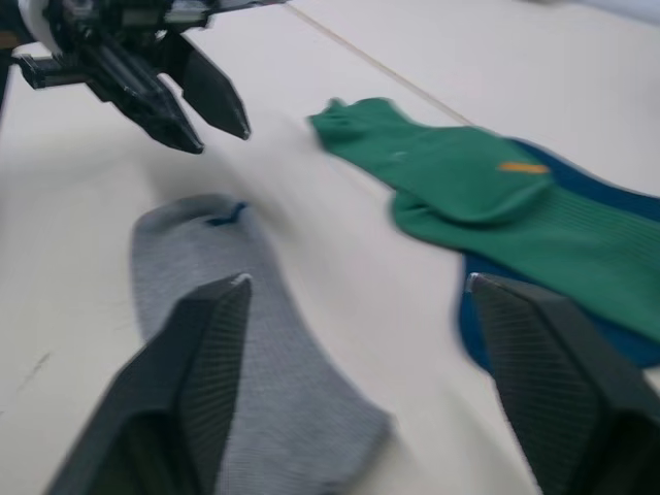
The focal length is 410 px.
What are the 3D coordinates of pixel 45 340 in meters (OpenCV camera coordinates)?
(-0.151, 0.050, 0.214)

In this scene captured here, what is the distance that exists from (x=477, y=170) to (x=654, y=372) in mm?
152

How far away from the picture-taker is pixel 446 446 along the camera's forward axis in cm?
16.9

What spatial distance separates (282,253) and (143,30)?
0.15m

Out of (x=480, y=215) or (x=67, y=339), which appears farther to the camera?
(x=480, y=215)

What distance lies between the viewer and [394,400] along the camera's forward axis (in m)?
0.18

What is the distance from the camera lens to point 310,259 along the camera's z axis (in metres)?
0.25

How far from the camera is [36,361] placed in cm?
20.5

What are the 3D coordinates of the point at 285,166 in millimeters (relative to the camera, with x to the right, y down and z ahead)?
(-36, -65, 329)

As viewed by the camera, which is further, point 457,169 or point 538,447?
point 457,169

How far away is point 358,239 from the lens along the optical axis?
0.868ft

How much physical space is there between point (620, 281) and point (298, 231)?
0.630ft

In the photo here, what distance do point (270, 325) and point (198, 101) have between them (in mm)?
153

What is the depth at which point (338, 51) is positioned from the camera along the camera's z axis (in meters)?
0.51

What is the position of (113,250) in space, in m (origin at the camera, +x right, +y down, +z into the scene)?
(-0.140, 0.002, 0.263)

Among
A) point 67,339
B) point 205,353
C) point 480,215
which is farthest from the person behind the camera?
point 480,215

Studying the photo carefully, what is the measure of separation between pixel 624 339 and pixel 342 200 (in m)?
0.19

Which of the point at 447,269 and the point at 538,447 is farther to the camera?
the point at 447,269

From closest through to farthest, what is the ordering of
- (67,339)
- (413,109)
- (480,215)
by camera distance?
(67,339)
(480,215)
(413,109)

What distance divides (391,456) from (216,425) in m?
0.12

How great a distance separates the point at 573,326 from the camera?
6.9cm

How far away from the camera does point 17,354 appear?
0.21 meters

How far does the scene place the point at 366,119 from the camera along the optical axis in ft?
1.20
